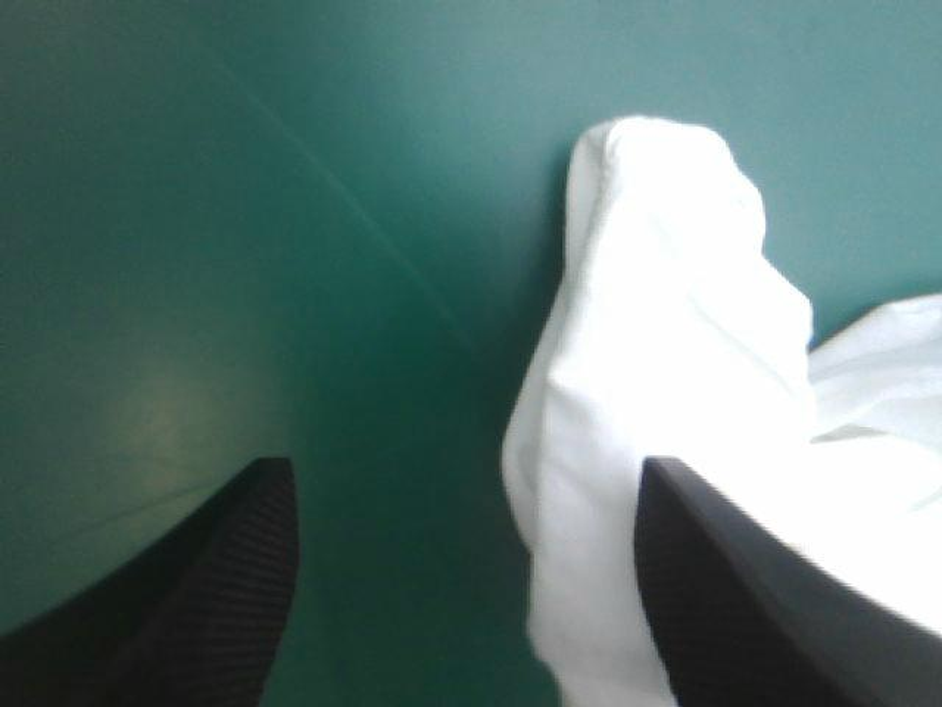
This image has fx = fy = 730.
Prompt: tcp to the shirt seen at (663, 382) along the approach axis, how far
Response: 25 mm

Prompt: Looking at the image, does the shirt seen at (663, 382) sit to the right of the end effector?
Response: Yes

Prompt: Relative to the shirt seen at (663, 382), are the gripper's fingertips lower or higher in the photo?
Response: Lower

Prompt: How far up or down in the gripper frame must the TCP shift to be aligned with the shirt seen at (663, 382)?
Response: 11 mm up

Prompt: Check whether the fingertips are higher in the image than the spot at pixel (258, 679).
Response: Yes

